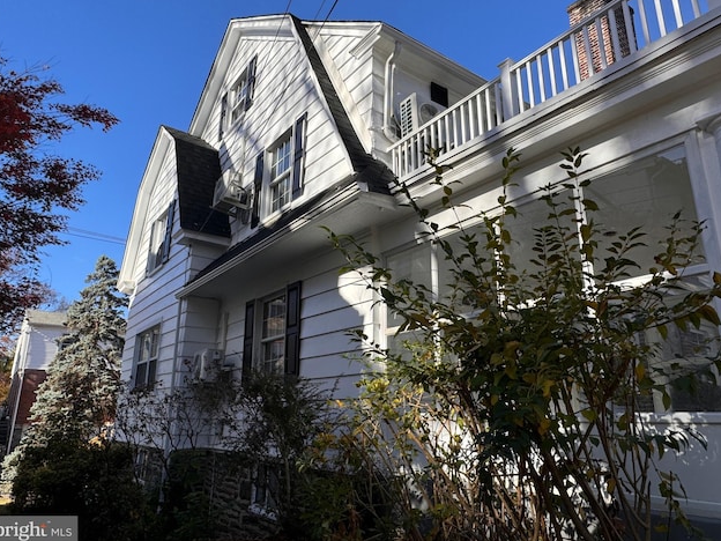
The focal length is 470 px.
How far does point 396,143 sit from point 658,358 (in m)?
3.65

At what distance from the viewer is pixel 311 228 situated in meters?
5.86

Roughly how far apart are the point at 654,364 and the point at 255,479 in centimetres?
477

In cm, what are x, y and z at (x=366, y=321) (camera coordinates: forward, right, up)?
(558, 7, -61)

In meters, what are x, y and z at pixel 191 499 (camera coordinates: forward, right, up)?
(5.89, -2.12, -2.87)

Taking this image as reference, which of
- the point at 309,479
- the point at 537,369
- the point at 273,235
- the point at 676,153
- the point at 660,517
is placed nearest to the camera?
the point at 537,369

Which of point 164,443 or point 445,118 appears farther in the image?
point 164,443

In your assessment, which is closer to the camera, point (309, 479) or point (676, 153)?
point (676, 153)

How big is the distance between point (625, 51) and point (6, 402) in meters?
37.6

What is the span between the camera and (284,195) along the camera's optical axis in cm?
806

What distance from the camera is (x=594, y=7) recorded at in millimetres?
8453

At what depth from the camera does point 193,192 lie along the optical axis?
10043 mm

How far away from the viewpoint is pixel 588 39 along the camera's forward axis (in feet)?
13.3

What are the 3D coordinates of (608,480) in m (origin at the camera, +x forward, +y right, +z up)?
(2.02, 1.06, -0.89)

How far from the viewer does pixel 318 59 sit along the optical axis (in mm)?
7688

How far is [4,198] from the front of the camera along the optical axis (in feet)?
23.8

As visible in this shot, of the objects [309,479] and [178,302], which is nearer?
[309,479]

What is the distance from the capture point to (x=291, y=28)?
8281 millimetres

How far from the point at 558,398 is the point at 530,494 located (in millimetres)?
716

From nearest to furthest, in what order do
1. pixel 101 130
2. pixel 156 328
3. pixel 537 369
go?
pixel 537 369, pixel 101 130, pixel 156 328

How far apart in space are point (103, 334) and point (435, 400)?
62.1 feet

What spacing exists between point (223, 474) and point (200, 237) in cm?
443

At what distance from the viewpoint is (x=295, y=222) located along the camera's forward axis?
598cm
